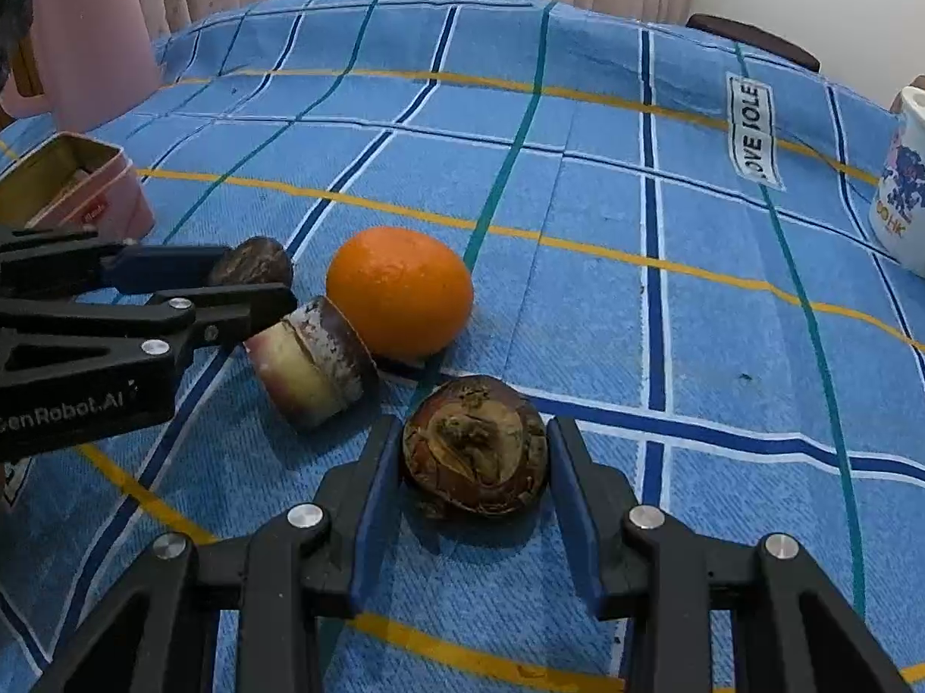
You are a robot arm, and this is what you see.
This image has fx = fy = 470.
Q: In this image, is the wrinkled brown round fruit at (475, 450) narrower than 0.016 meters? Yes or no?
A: No
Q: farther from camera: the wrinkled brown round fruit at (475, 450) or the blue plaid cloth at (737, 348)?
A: blue plaid cloth
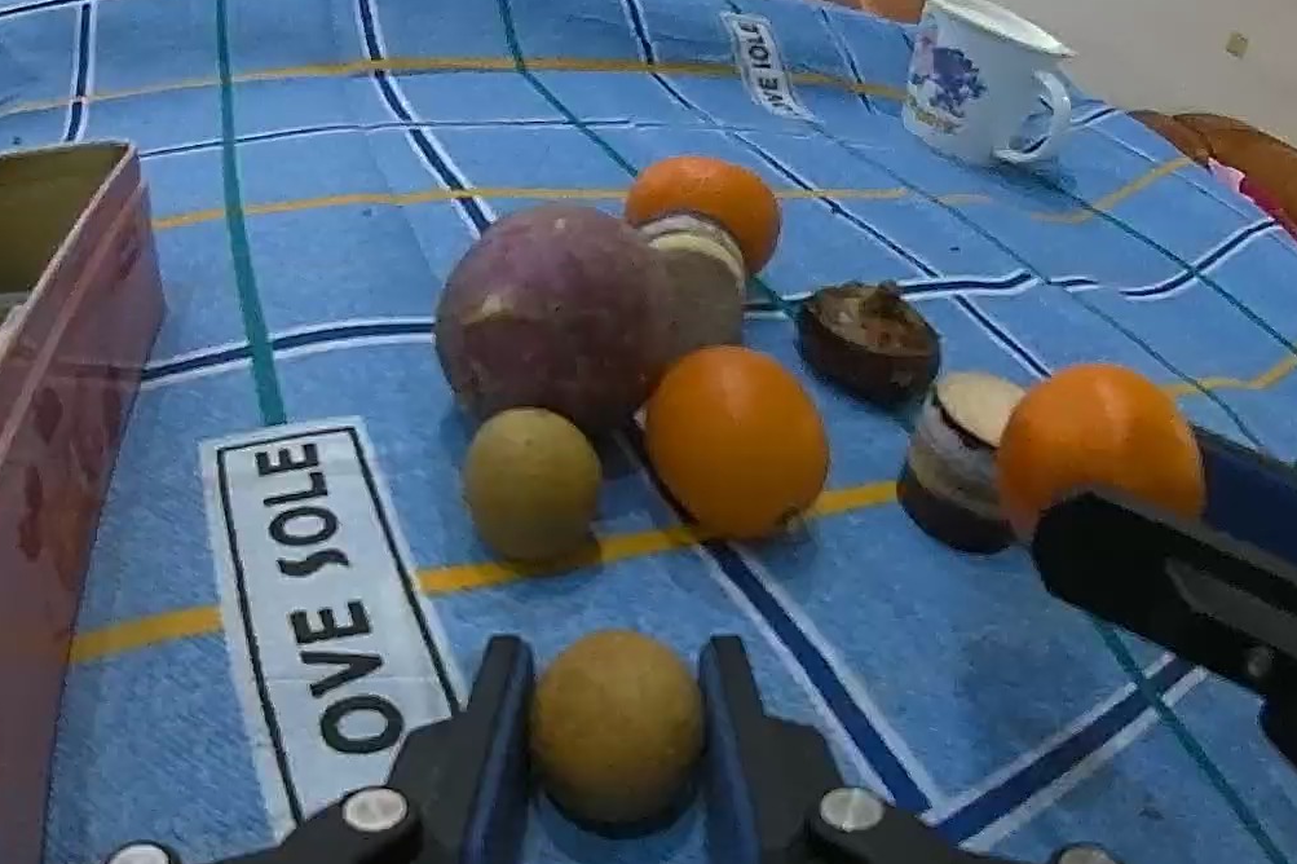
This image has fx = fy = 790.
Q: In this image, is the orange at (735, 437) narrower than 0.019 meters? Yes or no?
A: No
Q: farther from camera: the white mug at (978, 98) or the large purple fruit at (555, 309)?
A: white mug
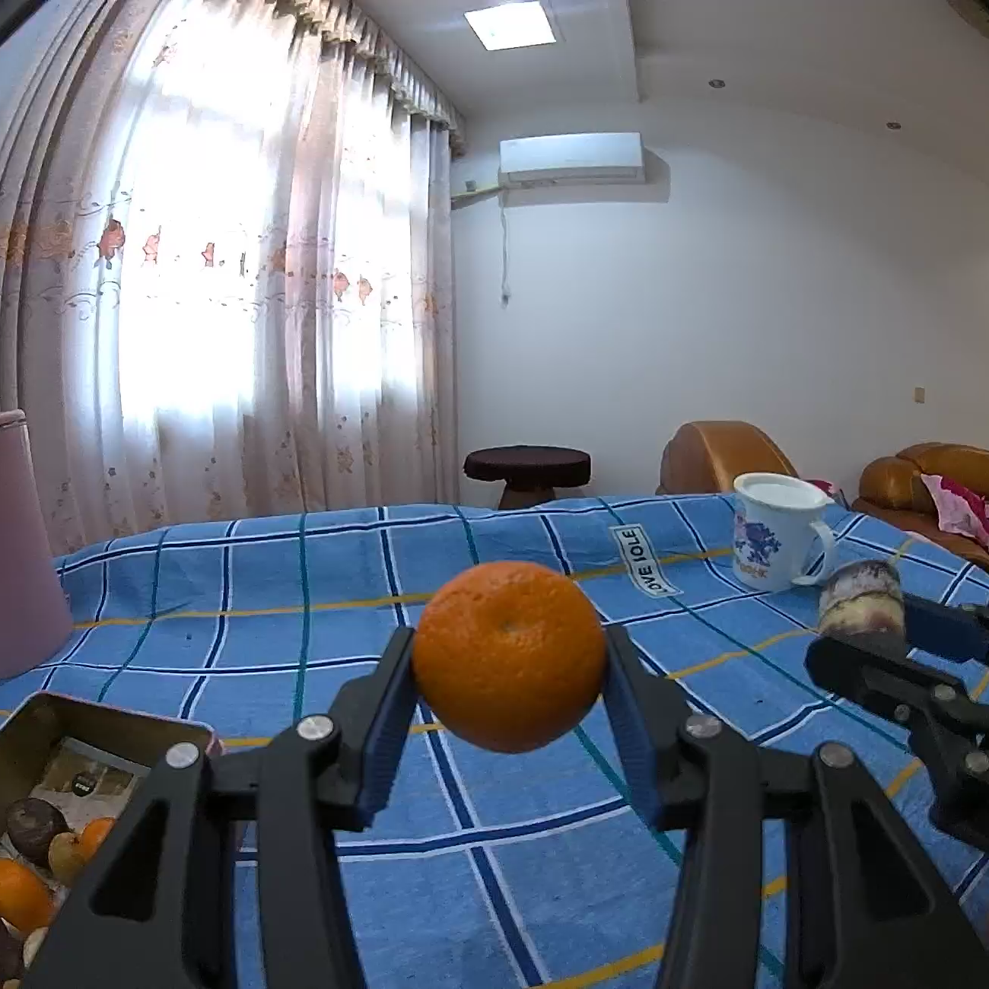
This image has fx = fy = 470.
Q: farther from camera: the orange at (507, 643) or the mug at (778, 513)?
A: mug
